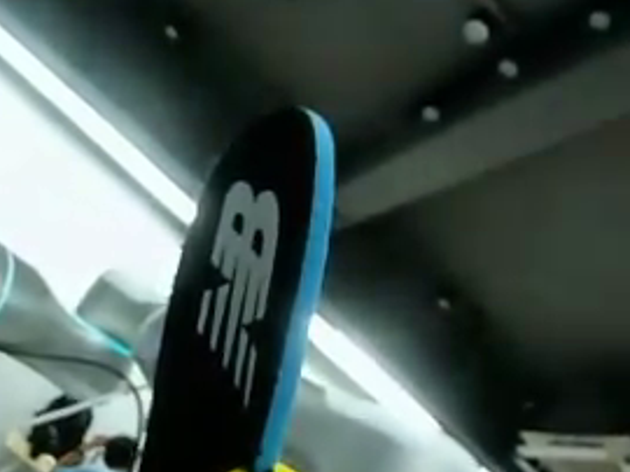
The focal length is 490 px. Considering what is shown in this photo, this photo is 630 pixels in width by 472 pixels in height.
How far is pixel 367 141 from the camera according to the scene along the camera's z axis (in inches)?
114.42

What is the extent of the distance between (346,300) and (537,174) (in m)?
1.553

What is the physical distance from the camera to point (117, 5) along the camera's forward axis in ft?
9.906

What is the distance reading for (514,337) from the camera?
3544 millimetres

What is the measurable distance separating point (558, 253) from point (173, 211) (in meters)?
2.452

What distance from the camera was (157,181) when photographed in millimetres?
2868

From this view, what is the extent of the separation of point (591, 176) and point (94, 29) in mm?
3197

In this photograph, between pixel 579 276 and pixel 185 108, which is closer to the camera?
pixel 579 276

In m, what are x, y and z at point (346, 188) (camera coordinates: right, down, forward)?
(0.184, -0.279, 2.855)

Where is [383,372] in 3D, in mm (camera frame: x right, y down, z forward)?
(491, 943, 3327)

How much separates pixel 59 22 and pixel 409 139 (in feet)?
7.957

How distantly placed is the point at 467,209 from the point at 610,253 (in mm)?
949

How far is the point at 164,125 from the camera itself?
3051 millimetres

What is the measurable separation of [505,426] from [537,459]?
0.588 metres

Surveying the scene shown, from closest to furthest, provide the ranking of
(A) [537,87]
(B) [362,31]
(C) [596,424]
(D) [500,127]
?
(A) [537,87] → (D) [500,127] → (B) [362,31] → (C) [596,424]

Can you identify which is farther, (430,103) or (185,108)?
(185,108)

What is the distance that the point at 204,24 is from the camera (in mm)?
2890

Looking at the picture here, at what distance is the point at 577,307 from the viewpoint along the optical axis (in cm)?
297.0

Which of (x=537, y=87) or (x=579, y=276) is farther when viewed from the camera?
(x=579, y=276)

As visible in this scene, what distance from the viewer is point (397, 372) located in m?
3.429

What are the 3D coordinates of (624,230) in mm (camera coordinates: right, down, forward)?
(1745, -73, 2388)

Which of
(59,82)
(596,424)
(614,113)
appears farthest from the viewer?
(596,424)

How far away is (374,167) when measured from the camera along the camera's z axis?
2644mm
